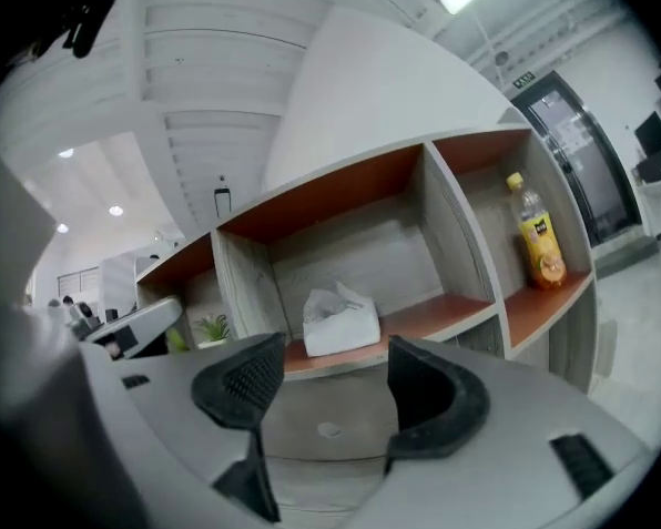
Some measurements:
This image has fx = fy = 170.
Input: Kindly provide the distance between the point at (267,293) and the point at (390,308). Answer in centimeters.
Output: roughly 21.8 centimeters
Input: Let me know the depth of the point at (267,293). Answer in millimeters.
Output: roughly 287 millimeters
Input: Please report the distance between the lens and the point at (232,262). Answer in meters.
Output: roughly 0.224 meters
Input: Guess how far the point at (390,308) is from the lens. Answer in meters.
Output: roughly 0.281 meters
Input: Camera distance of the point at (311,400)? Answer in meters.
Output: roughly 0.306 meters
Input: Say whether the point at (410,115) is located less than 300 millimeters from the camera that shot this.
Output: no
